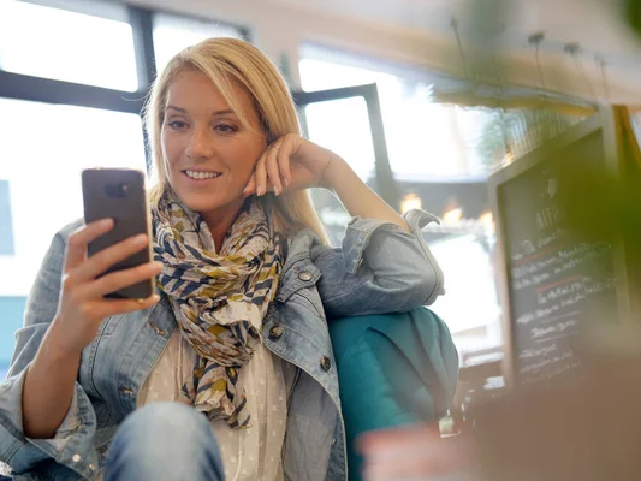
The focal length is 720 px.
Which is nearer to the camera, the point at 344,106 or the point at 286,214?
the point at 286,214

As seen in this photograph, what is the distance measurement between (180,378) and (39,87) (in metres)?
1.93

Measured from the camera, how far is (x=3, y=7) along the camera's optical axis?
279cm

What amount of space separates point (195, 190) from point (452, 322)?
1.62ft

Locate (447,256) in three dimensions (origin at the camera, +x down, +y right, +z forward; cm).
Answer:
(3, 23, 130)

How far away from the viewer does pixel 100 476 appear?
3.01 ft

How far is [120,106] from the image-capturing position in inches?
106

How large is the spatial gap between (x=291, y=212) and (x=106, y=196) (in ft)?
1.72

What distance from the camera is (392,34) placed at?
8.3 inches

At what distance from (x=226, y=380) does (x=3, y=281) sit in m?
2.30

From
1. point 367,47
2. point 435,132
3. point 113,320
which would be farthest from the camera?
point 113,320

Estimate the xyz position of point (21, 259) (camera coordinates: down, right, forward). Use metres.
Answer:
(0.08, -1.27, 3.02)

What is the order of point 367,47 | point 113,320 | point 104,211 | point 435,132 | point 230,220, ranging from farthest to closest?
1. point 230,220
2. point 113,320
3. point 104,211
4. point 367,47
5. point 435,132

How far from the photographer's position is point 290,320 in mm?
1041

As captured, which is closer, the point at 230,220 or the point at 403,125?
the point at 230,220

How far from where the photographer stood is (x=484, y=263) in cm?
54

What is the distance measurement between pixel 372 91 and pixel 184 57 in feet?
3.99

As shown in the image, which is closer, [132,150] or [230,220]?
[230,220]

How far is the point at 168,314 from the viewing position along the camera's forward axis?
1.03 meters

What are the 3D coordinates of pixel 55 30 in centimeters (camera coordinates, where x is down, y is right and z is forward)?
(-82, -104, 281)

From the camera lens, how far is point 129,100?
8.60 ft

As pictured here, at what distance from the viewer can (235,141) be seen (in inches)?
43.5

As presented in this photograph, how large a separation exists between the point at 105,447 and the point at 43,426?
131 millimetres
